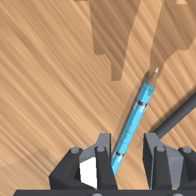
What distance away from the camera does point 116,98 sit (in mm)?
164

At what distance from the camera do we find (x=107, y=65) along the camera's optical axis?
15.4 centimetres

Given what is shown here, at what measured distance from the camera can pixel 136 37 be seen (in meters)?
0.146

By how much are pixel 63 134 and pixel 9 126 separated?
5.1 centimetres

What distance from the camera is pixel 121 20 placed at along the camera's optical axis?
0.142 meters

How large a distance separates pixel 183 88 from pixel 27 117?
142 mm

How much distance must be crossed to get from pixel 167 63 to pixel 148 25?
0.035 metres

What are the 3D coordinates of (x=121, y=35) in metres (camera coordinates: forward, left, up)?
(0.146, -0.019, 0.049)

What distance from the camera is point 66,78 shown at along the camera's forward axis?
0.160 m

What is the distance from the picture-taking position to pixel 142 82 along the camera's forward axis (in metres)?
0.158

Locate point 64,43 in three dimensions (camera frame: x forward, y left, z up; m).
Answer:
(0.150, 0.026, 0.044)

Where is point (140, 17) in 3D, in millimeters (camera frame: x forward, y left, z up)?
(140, -32, 62)

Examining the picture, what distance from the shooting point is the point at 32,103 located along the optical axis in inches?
6.67

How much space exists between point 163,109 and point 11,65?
0.447ft

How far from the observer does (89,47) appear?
0.150 m

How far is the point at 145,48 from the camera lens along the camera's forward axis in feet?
0.486
